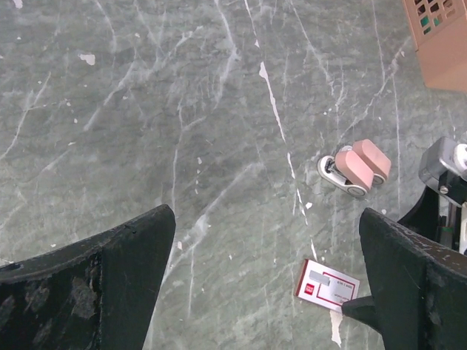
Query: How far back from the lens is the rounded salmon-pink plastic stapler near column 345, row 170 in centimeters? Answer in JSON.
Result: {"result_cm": 34.7}
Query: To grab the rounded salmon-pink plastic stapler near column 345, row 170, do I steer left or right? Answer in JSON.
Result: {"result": "right"}
